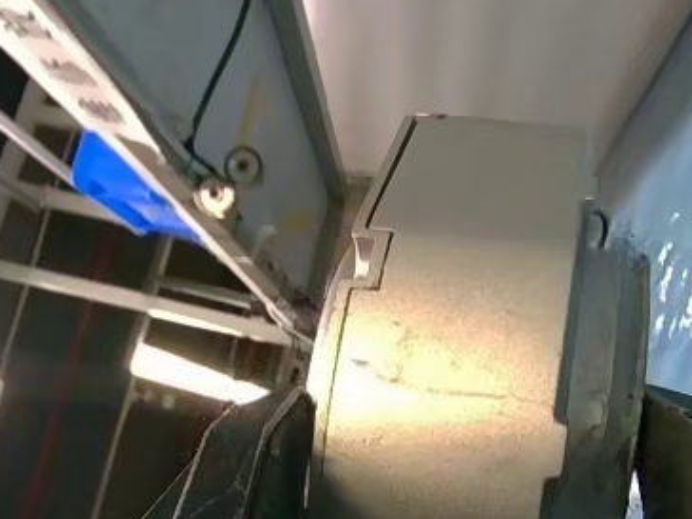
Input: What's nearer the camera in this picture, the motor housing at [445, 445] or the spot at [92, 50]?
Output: the motor housing at [445, 445]
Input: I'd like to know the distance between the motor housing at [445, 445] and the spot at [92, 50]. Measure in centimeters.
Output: 35.3 cm
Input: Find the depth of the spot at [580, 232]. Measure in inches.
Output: 3.8 in
